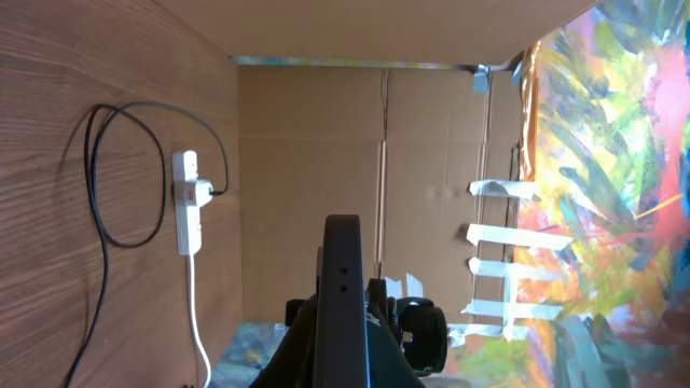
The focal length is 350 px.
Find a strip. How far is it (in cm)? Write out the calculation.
Pixel: (499, 235)
Opposite edges: (467, 234), (571, 240)
Span in the image = sqrt((571 - 467)**2 + (240 - 234)**2) = 104 px
Physical span ~ 33.0 cm
Distance = focal length * physical span / span in the image = 350 * 33.0 / 104 = 111.1 cm
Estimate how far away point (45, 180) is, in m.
0.384
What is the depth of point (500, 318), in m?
1.127
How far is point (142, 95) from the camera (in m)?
0.564
